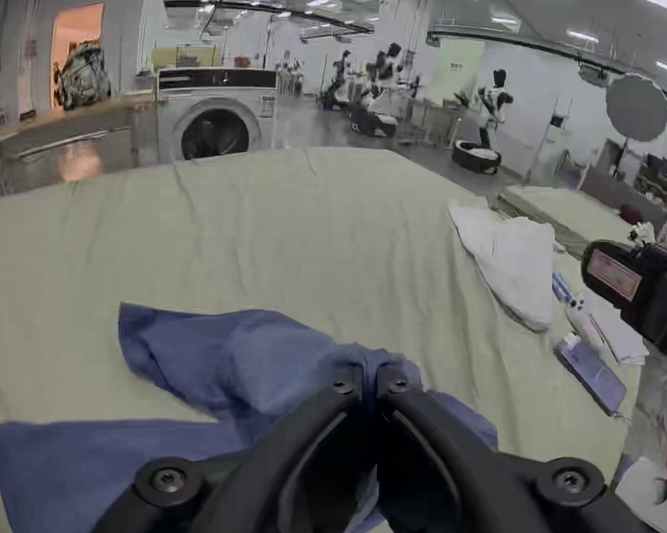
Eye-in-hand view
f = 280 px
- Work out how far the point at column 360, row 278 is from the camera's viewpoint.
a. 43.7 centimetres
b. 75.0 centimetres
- a.
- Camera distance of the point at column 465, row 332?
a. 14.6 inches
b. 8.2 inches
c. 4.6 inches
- a.
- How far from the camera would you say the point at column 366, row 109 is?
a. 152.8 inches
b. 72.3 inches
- a.
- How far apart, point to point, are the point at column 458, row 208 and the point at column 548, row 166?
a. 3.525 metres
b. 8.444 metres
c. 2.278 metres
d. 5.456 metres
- d.
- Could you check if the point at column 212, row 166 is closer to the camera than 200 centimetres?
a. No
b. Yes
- b.
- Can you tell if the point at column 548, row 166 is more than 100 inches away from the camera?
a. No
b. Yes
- b.
